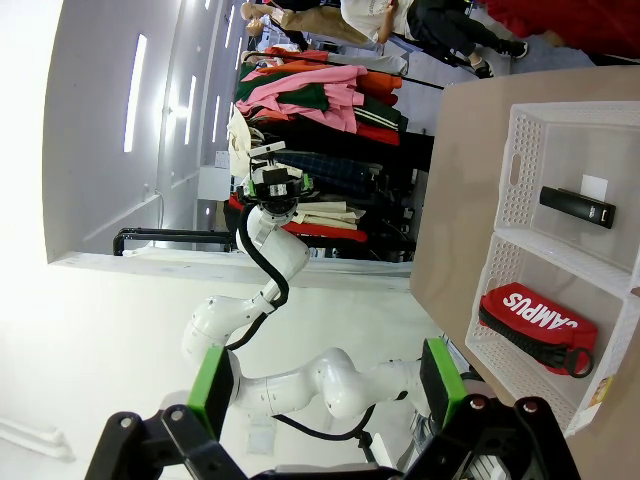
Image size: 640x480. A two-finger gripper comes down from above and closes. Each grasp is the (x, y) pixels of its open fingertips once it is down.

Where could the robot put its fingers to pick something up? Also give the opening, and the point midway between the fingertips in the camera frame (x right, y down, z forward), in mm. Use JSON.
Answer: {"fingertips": [[577, 223], [585, 188]], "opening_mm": 51, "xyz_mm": [370, -55, 422]}

